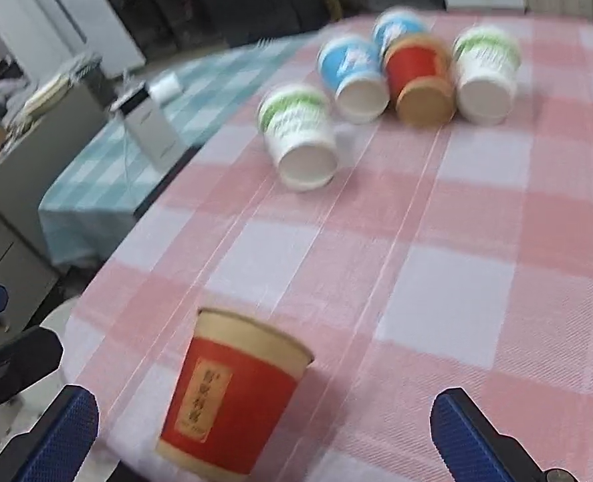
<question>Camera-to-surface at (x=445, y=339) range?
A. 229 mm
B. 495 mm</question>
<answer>A. 229 mm</answer>
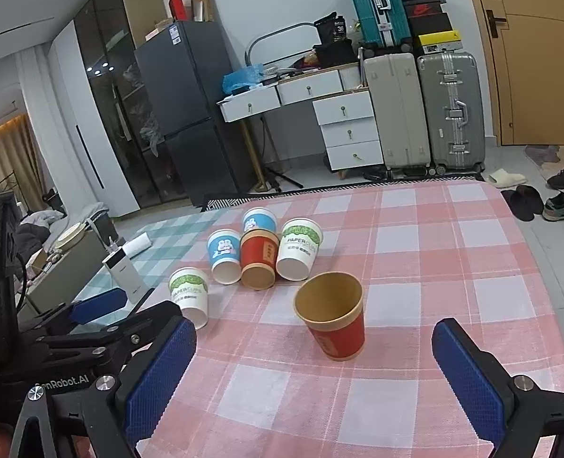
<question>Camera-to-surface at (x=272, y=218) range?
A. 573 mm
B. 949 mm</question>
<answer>A. 573 mm</answer>
